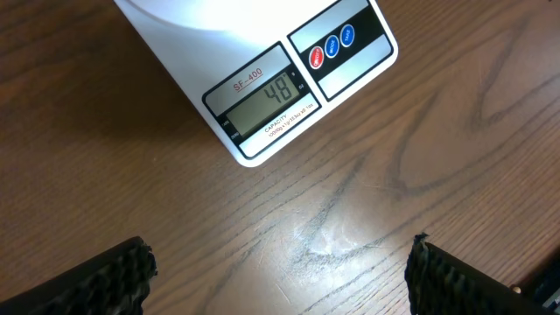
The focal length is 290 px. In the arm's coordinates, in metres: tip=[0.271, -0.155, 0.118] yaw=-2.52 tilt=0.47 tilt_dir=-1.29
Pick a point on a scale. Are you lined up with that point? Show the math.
Scale: pixel (267, 60)
Spot straight below the gripper: (252, 199)
Offset right in the image ≈ 0.007 m
Offset up in the image ≈ 0.099 m
Image right, in the arm's axes = (cos(yaw), sin(yaw)) = (cos(-2.52), sin(-2.52)) = (-0.813, -0.582)
Image up, in the arm's axes = (-sin(yaw), cos(yaw)) = (0.582, -0.813)
Move = offset right · image right + offset up · image up = 0.007 · (-0.813, -0.582) + 0.099 · (0.582, -0.813) = (0.052, -0.085) m
Target = tip + move = (0.271, -0.155) + (0.052, -0.085) = (0.323, -0.240) m
Distance to move = √(0.052² + (-0.085)²) = 0.100 m
Lined up (within 0.02 m)? 0.100 ≥ 0.02, so no
